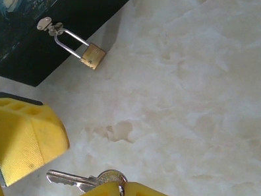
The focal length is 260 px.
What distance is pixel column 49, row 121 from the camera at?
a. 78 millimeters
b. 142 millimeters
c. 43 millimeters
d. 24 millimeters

b

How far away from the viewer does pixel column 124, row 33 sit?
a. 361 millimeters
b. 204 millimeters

a

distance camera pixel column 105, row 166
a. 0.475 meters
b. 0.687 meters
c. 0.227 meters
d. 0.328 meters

d

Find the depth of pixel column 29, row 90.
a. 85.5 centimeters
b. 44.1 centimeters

b

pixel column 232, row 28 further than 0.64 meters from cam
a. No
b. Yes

a

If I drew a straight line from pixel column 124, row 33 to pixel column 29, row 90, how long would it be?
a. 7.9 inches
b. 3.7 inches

a

